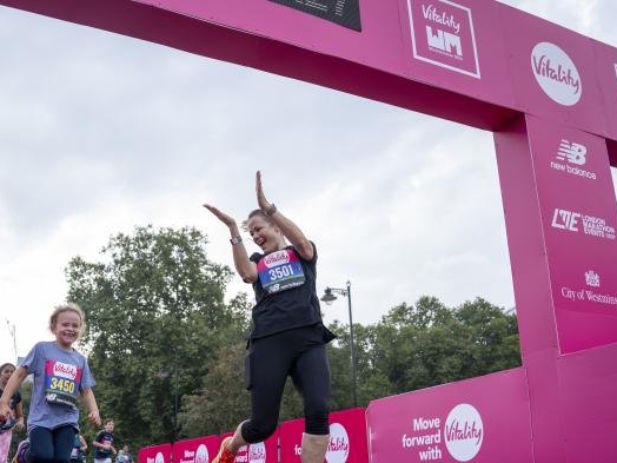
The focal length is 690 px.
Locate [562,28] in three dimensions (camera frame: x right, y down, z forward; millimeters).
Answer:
(3116, -2496, 8672)

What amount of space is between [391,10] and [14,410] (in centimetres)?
678

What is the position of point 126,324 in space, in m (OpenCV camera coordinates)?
(-9.86, 5.05, 36.58)

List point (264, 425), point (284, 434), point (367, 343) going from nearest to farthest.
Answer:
point (264, 425)
point (284, 434)
point (367, 343)

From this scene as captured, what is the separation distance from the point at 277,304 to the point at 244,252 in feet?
1.26

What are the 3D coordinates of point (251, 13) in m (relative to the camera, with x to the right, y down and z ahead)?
(-0.53, -2.03, 6.35)

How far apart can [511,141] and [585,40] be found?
203 centimetres

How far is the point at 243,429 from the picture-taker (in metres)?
4.06

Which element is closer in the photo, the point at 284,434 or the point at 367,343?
the point at 284,434

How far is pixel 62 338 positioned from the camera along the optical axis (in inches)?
219

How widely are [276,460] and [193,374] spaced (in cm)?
2687

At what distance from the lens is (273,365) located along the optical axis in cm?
396

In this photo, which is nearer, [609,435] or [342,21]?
[609,435]

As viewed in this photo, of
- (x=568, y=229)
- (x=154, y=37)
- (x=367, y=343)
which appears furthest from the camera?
(x=367, y=343)

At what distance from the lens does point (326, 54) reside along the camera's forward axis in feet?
22.0

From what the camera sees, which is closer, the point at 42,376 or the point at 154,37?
the point at 42,376

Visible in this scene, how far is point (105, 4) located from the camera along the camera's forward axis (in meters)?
5.81

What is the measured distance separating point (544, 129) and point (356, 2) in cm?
259

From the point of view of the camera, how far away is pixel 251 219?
4469mm

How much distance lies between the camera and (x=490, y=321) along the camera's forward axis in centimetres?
5501

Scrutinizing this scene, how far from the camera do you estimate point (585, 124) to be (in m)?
8.32

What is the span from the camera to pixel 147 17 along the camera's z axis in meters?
5.97

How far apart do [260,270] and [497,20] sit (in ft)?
17.3
